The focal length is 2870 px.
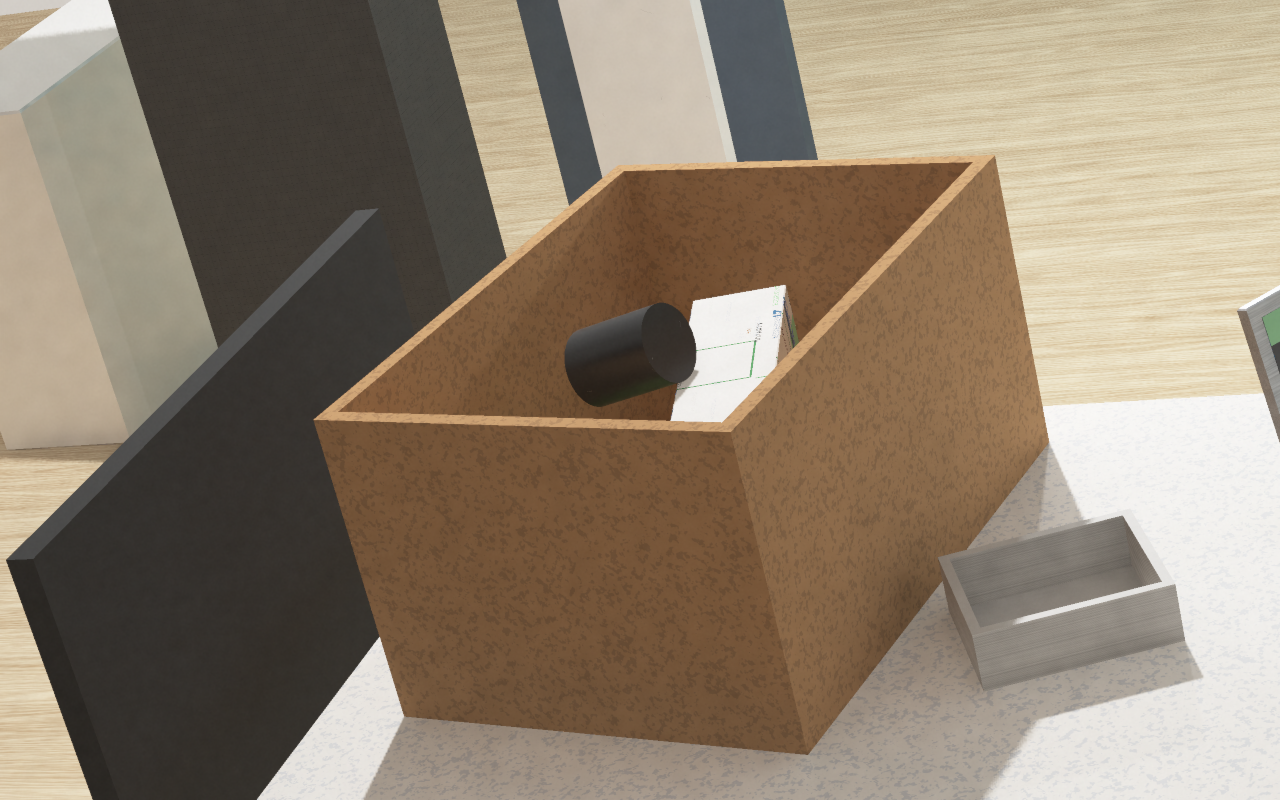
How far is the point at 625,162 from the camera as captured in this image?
3474mm

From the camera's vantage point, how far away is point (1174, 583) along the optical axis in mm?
1733

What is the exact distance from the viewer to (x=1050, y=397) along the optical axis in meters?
3.977

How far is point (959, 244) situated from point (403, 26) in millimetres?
2249

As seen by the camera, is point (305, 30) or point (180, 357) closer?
point (305, 30)

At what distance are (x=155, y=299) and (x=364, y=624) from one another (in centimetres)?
261.5

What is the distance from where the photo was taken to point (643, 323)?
182.8cm

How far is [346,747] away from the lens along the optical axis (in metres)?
1.866

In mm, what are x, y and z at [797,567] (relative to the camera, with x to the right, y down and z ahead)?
(94, 100, 1713)

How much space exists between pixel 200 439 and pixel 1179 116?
3168 mm

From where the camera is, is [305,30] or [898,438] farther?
[305,30]

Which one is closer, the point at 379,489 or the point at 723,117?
the point at 379,489

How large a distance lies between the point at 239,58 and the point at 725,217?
2120 mm

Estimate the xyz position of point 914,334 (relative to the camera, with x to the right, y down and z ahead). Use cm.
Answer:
(17.6, -4.2, 184.2)

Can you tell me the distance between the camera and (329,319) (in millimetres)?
2123

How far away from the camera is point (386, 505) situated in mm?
1801

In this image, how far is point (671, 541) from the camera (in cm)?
170.1
